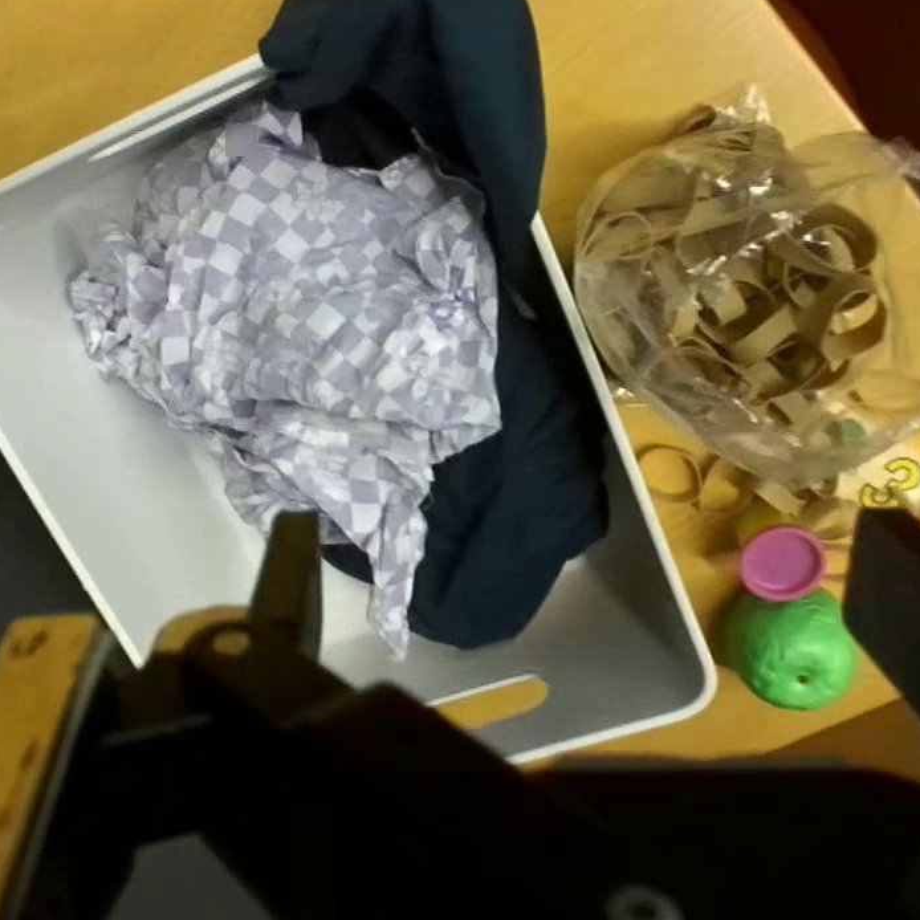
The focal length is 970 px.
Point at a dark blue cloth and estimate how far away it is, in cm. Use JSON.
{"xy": [397, 47], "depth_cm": 39.9}
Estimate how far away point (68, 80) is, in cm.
56.8
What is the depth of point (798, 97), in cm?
53.2
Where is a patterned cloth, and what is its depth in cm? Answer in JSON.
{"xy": [290, 305], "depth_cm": 47.2}
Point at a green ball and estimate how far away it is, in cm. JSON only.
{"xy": [792, 652], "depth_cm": 59.3}
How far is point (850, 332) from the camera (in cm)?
43.8
